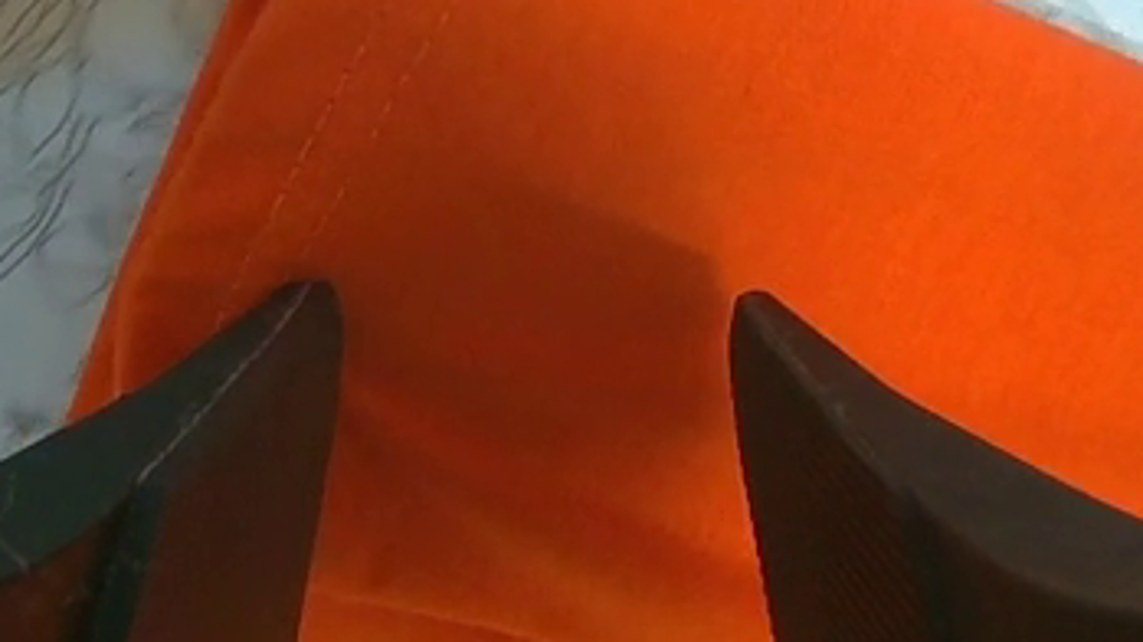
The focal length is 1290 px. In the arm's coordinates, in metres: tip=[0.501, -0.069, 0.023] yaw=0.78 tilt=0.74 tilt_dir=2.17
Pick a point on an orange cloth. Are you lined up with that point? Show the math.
Orange cloth: pixel (542, 86)
Spot straight below the gripper: (522, 317)
Error right in the picture ≈ 0.001 m
Error up in the picture ≈ 0.027 m
Picture right, in the arm's axes = (cos(yaw), sin(yaw)) = (cos(0.78), sin(0.78)) = (0.711, 0.703)
Picture up, in the arm's axes = (-sin(yaw), cos(yaw)) = (-0.703, 0.711)
Move = error right × picture right + error up × picture up = 0.001 × (0.711, 0.703) + 0.027 × (-0.703, 0.711) = (-0.018, 0.020) m
Goal = tip + move = (0.501, -0.069) + (-0.018, 0.020) = (0.483, -0.049) m
Length of the move = √((-0.018)² + 0.020²) = 0.027 m
Lined up (within 0.02 m)? 0.027 ≥ 0.02, so no
